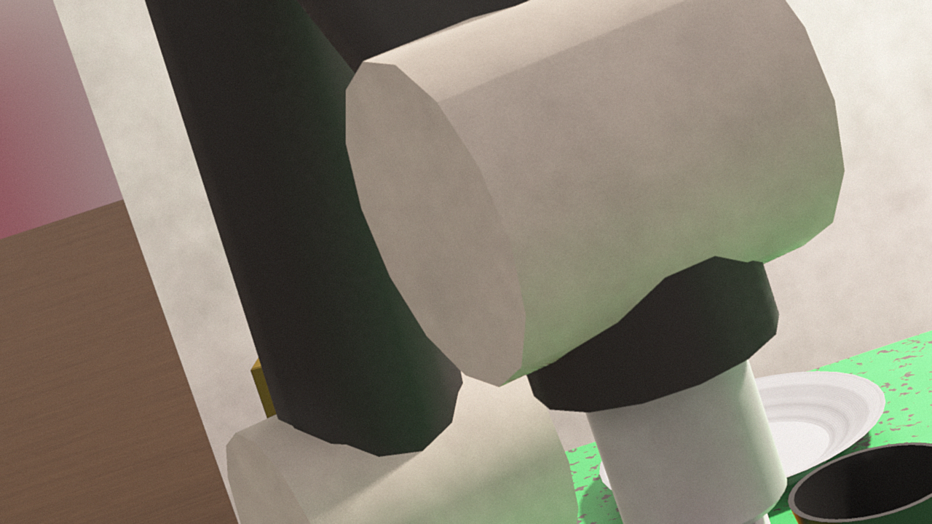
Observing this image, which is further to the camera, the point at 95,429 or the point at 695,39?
the point at 95,429

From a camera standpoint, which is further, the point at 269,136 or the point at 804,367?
the point at 804,367

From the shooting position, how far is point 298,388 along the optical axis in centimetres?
106.4

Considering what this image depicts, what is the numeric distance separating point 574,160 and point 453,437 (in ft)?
1.17

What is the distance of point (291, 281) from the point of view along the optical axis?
40.96 inches

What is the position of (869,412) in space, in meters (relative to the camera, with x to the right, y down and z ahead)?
(0.246, 0.092, 1.536)

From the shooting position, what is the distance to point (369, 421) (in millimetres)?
1060

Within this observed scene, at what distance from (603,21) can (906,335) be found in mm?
1302

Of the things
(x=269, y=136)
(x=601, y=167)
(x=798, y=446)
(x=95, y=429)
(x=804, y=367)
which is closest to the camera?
(x=601, y=167)

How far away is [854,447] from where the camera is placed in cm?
153.4

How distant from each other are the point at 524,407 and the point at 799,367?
0.96m

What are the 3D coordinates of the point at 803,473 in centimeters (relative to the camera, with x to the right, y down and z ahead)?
(20.1, 12.6, 150.0)

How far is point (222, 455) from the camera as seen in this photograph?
1978 millimetres

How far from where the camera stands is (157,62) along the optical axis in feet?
6.22

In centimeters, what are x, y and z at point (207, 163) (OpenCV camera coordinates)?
(-10.7, -4.1, 103.8)

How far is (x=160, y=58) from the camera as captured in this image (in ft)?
6.22

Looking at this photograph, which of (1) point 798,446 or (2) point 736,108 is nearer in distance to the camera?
(2) point 736,108

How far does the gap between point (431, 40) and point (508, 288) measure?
0.278ft

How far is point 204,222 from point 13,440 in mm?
2518

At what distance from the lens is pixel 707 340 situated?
2.545ft

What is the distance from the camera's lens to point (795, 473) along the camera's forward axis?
147.0cm

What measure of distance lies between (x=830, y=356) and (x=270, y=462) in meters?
1.02

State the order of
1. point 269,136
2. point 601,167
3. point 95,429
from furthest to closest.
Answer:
point 95,429 → point 269,136 → point 601,167
